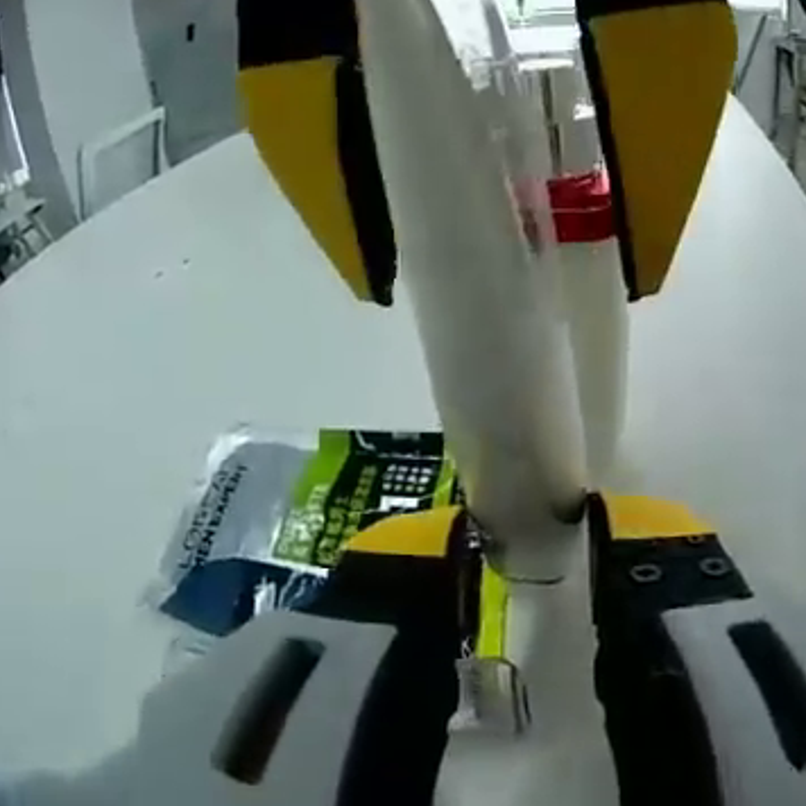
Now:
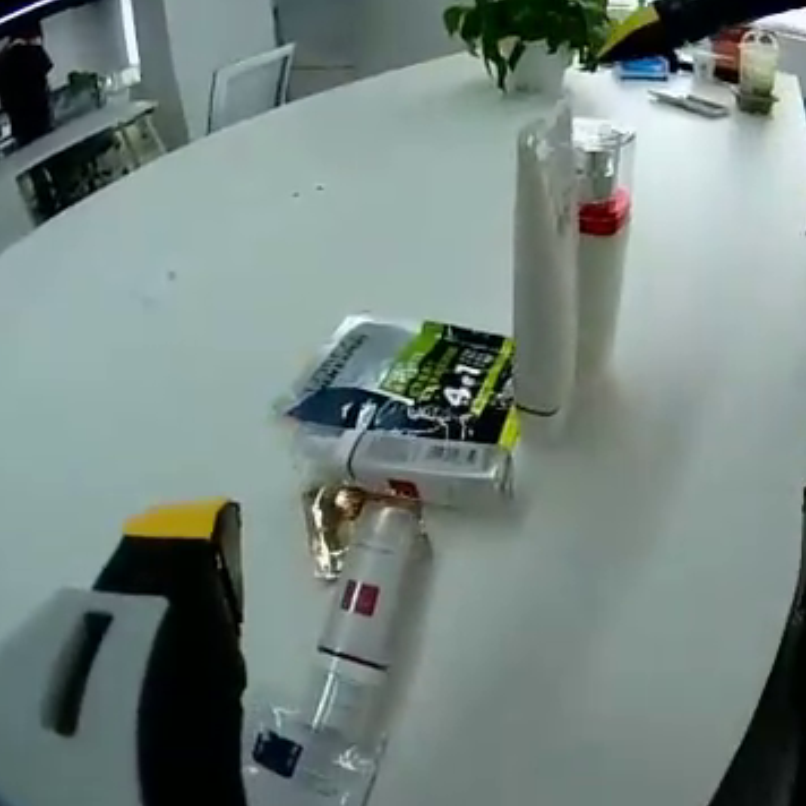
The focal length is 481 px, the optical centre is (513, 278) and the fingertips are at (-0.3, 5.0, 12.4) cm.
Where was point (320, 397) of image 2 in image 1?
[198, 578]
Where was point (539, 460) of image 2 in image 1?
[549, 648]
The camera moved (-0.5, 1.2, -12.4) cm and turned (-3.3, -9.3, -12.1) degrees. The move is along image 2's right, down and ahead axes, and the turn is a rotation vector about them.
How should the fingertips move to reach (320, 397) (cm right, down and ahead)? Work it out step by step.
Same point in image 1: (198, 578)
Lens distortion: too large to triangulate
Depth by eye ≈ 29.4 cm
Right of the camera ≈ -12.8 cm
Down from the camera ≈ 7.9 cm
From the fingertips = (right, down, depth) - fingertips = (-12.8, 7.9, 29.4) - (-0.3, 5.0, 12.4) = (-12.5, 2.9, 17.0) cm
Between the fingers? no
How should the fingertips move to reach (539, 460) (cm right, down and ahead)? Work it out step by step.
Same point in image 1: (549, 648)
Lens distortion: too large to triangulate
Depth by eye ≈ 25.9 cm
Right of the camera ≈ 1.5 cm
Down from the camera ≈ 10.4 cm
From the fingertips = (right, down, depth) - fingertips = (1.5, 10.4, 25.9) - (-0.3, 5.0, 12.4) = (1.8, 5.4, 13.5) cm
Between the fingers? no
